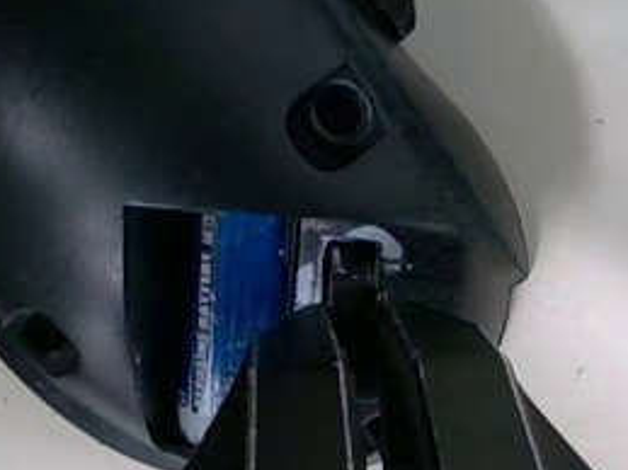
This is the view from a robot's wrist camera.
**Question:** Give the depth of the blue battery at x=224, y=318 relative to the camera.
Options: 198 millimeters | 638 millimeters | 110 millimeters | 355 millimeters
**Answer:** 110 millimeters

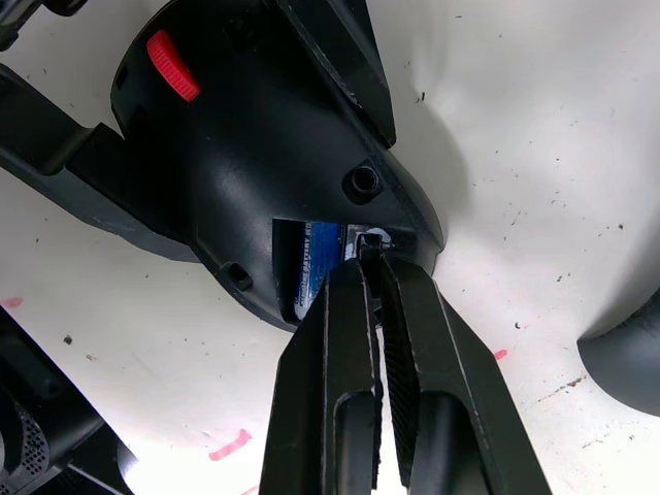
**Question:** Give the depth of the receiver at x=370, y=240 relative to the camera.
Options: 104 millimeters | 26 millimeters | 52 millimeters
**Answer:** 104 millimeters

